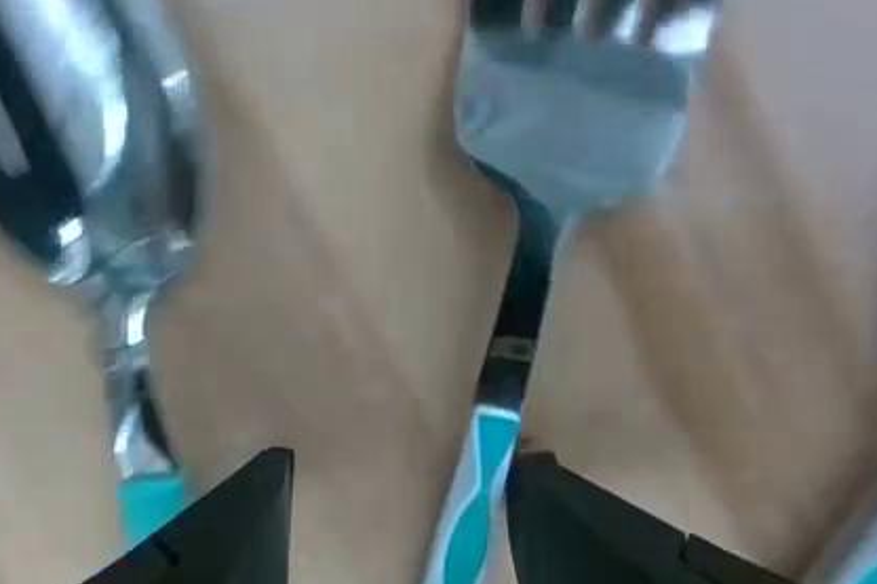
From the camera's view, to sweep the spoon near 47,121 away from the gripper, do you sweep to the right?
no
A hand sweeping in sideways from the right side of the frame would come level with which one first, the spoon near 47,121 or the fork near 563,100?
the fork
